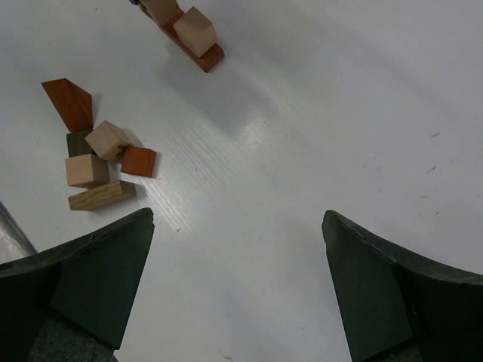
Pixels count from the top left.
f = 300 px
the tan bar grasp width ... 0.023 m.
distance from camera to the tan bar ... 0.298 m.
